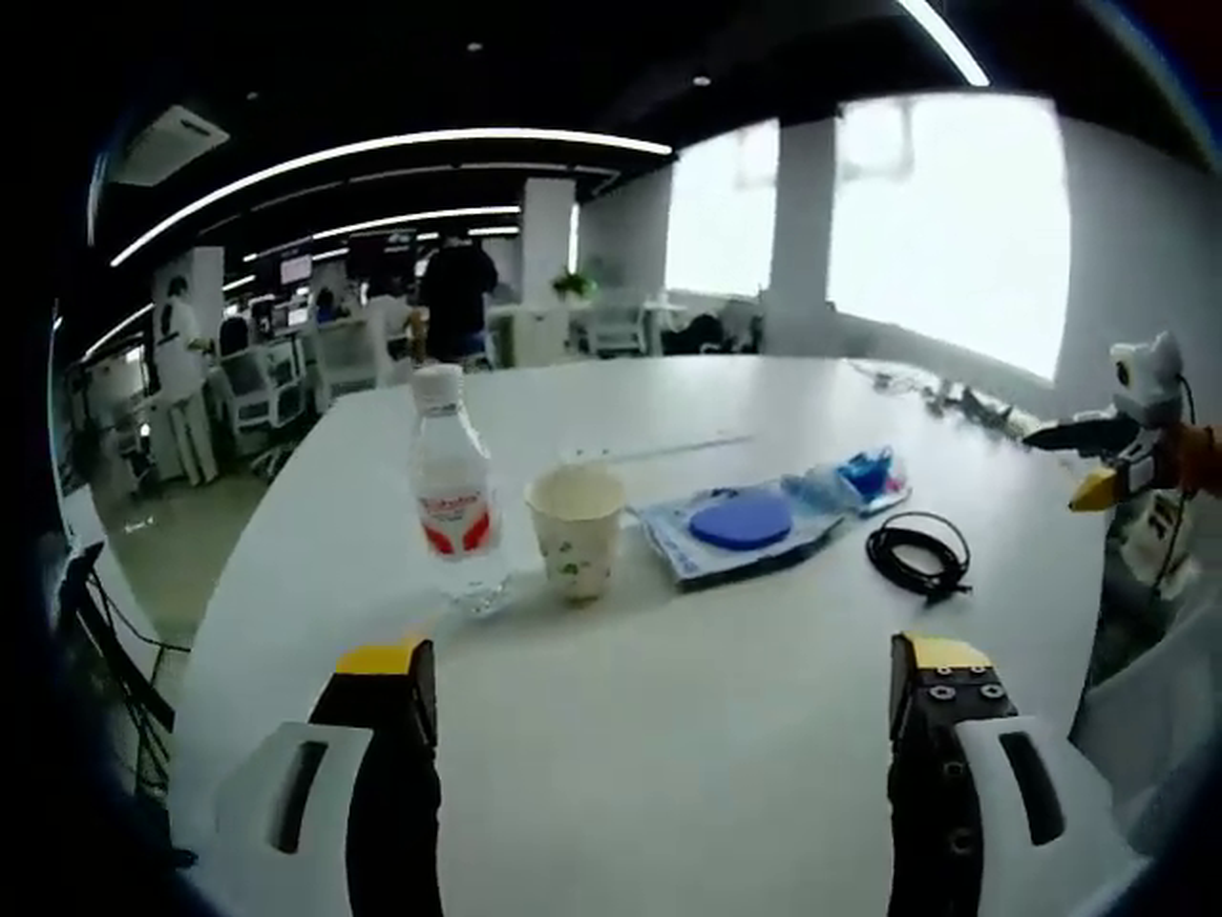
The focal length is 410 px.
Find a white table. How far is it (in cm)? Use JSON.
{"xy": [766, 707], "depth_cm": 21.3}
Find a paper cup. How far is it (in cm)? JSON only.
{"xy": [575, 530], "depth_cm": 25.6}
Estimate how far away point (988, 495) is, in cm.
47.7
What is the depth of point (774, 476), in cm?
49.9
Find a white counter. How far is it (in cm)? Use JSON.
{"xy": [650, 784], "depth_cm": 16.7}
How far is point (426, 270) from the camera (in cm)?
206.0
